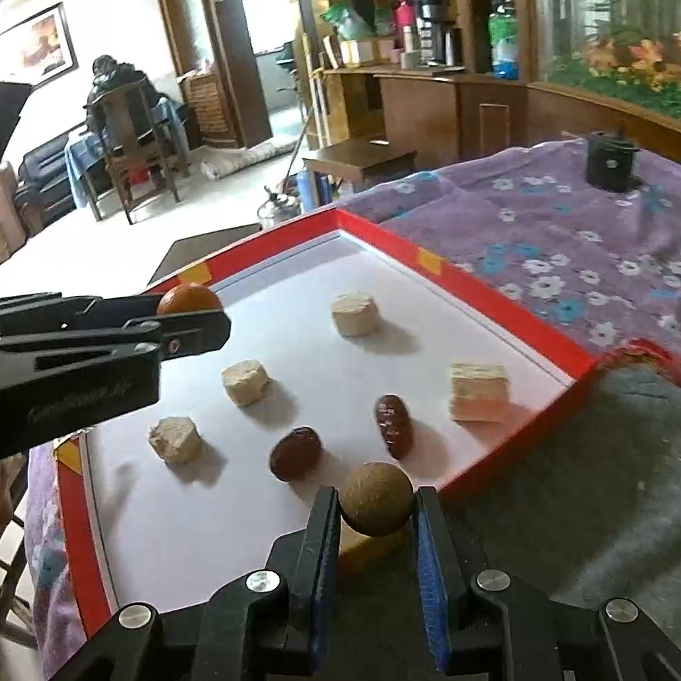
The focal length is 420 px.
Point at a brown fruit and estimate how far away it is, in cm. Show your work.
Pixel: (296, 452)
Edges: (275, 475), (316, 434)
Apparent size = √((316 − 275)² + (475 − 434)²) = 58 px
Actual size ≈ 2.7 cm
Distance from the camera = focal length × actual size ÷ apparent size = 420 × 2.7 ÷ 58 = 19.6 cm
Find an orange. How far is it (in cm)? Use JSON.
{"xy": [183, 298], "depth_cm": 17.8}
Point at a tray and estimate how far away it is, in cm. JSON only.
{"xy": [152, 533], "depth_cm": 18.2}
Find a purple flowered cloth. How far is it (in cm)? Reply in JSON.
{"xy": [605, 266], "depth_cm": 29.4}
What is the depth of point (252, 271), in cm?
32.8
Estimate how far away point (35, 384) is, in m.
0.082
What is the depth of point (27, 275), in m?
2.339
